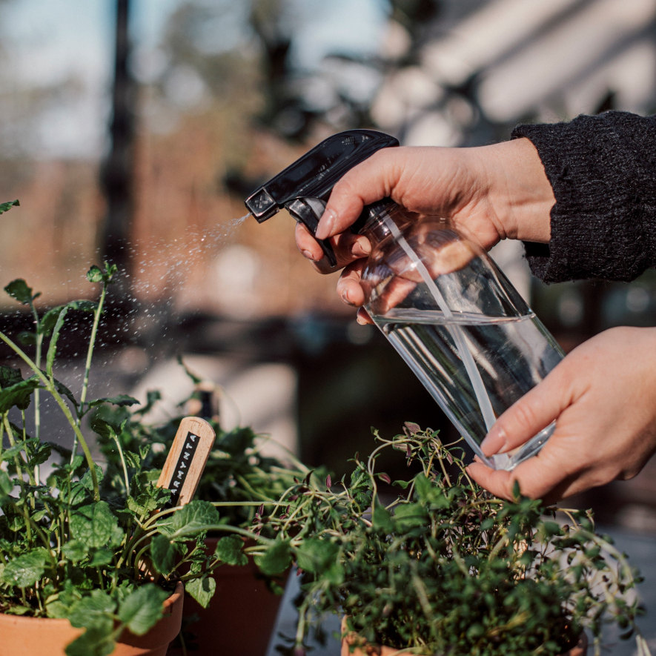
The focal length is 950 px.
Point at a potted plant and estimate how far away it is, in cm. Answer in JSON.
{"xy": [447, 563], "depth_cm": 45.3}
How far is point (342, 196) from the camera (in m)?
0.552
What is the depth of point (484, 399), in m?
0.554
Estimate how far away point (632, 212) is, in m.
0.620
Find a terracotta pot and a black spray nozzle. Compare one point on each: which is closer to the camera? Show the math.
Terracotta pot: at (392, 651), depth ≈ 43.7 cm
Black spray nozzle: at (315, 179), depth ≈ 57.0 cm
Depths: 43.7 < 57.0
Answer: terracotta pot
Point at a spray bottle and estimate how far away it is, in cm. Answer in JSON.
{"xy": [429, 296], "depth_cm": 56.2}
